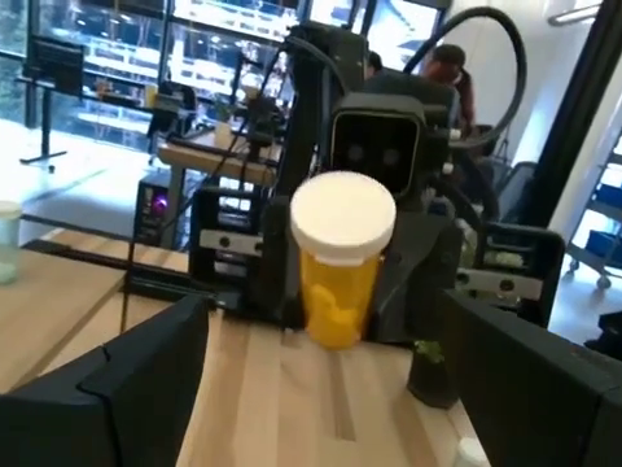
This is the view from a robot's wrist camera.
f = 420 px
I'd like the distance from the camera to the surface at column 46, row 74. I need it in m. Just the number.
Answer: 3.37
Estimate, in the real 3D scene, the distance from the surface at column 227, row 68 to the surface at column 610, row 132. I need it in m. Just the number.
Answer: 3.85
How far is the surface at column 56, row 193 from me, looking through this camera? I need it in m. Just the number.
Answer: 3.13
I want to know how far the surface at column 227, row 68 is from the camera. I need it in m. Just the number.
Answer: 3.85
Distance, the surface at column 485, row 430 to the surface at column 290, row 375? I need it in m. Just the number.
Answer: 0.48
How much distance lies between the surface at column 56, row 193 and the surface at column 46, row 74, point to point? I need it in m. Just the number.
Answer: 1.09
